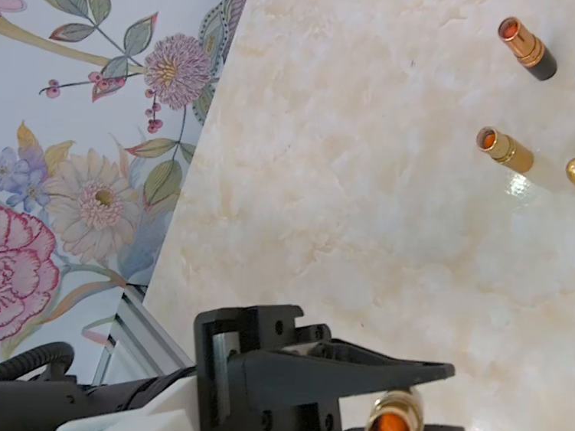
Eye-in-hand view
Give me the direct distance from pixel (x=253, y=392) to pixel (x=557, y=390). [m]
Answer:
0.223
What's the camera's distance to pixel (x=26, y=19) in m?
Answer:
0.623
How much distance separates the camera from pixel (x=566, y=30) in m?
Answer:
0.350
Which lies at the greater depth: pixel (x=557, y=390) or pixel (x=279, y=43)?
Answer:
pixel (x=279, y=43)
